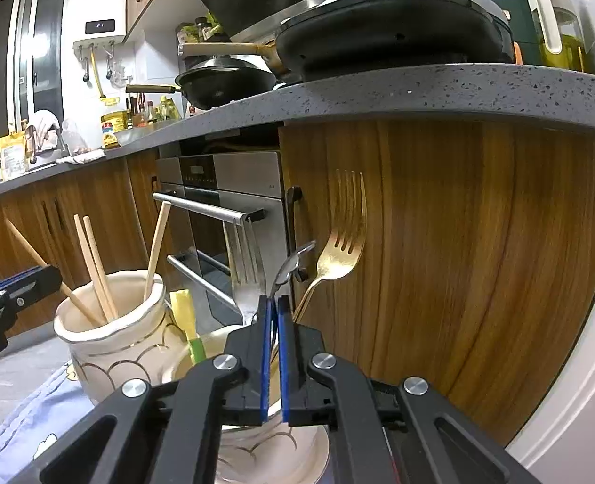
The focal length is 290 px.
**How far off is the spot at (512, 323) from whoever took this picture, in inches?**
approx. 9.4 in

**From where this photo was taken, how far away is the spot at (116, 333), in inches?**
approx. 4.9 in

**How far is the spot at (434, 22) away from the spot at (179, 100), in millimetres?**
approx. 1685 mm

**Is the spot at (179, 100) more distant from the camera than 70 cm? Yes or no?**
yes

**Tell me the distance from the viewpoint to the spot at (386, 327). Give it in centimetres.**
approx. 37.5 cm

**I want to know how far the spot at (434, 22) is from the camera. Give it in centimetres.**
approx. 18.4 cm

